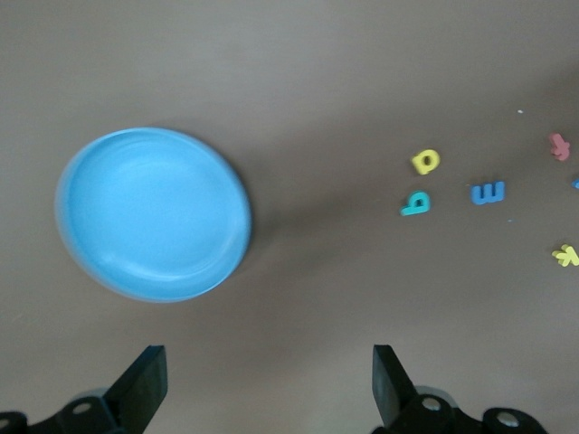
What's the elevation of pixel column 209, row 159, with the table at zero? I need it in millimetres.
16
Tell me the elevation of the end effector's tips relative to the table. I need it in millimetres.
252
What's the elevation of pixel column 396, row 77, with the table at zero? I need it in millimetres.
0
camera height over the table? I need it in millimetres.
387
